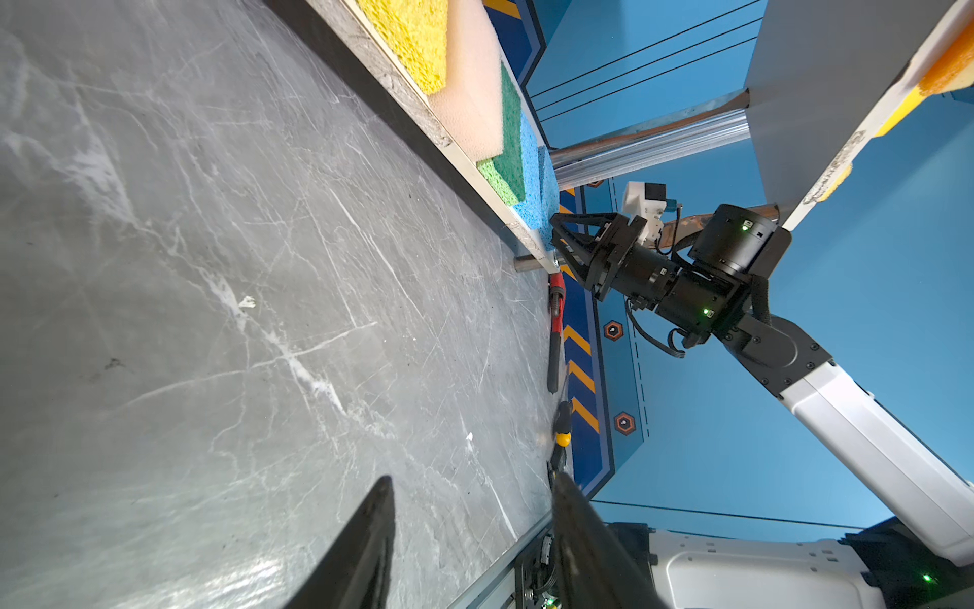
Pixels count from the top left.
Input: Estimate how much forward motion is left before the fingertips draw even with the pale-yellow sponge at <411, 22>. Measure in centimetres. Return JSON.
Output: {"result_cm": 16.6}
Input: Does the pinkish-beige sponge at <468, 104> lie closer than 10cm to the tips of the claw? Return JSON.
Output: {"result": false}
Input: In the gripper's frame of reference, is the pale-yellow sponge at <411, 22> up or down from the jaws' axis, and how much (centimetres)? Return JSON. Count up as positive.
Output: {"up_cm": 13.0}
